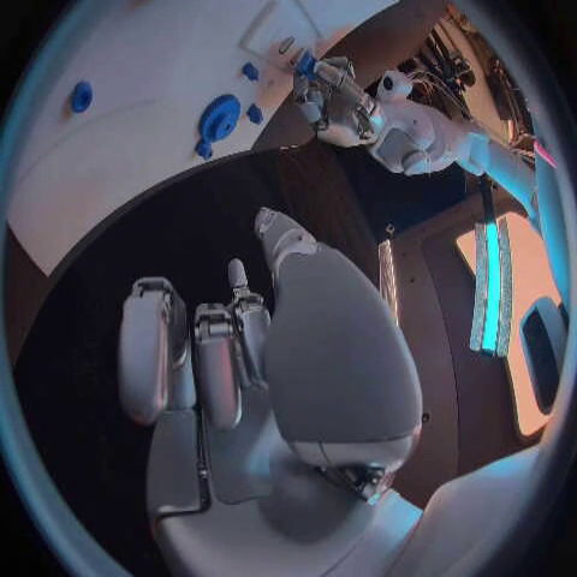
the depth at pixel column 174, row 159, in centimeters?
Roughly 15.9 centimeters.
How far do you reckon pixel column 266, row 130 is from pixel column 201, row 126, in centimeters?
It's about 20.3 centimeters.
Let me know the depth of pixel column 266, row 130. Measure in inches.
That's 11.6 inches.
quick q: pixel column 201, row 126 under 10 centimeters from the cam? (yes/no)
no
